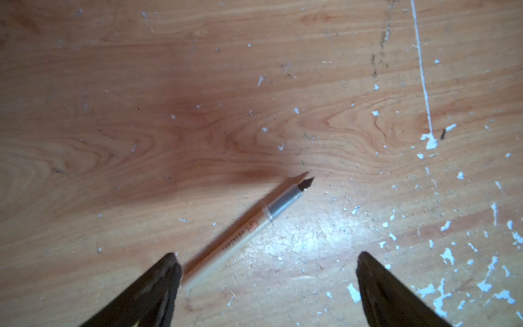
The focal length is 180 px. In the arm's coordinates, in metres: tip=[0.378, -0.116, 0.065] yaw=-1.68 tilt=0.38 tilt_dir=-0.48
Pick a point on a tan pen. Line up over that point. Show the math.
Tan pen: at (193, 276)
Where the gripper would land: (257, 226)
Error right in the image ≈ -0.048 m
Error up in the image ≈ -0.037 m
Image right, in the arm's axes = (cos(yaw), sin(yaw)) = (cos(-1.68), sin(-1.68)) = (-0.109, -0.994)
Image up, in the arm's axes = (-sin(yaw), cos(yaw)) = (0.994, -0.109)
Move = error right × image right + error up × image up = -0.048 × (-0.109, -0.994) + (-0.037) × (0.994, -0.109) = (-0.032, 0.052) m
New position = tip + move = (0.378, -0.116) + (-0.032, 0.052) = (0.346, -0.064) m
Length of the move = √((-0.032)² + 0.052²) = 0.061 m
Lined up before moving (within 0.02 m)? 0.061 ≥ 0.02, so no
